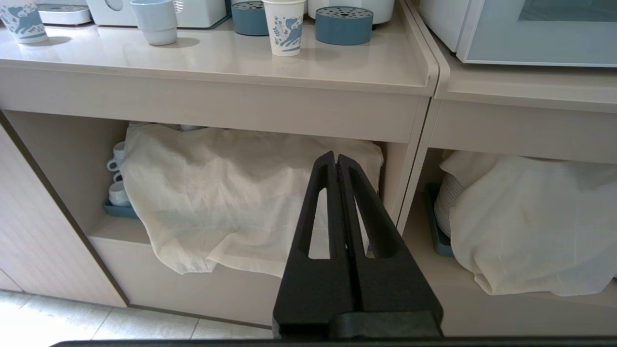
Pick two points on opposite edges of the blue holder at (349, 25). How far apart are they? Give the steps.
Actual span ≈ 11.4 cm
Edge pixels: (315, 25), (372, 25)
Apparent span = 372 - 315 = 57 px
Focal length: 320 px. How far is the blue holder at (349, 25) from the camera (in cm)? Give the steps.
Distance = focal length · actual span / apparent span = 320 · 11.4 / 57 = 64.0 cm
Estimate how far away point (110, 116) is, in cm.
60.7
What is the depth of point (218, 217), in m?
0.850
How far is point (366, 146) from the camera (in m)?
0.820
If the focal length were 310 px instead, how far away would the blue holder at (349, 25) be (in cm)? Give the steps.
Distance = focal length · actual span / apparent span = 310 · 11.4 / 57 = 62.0 cm
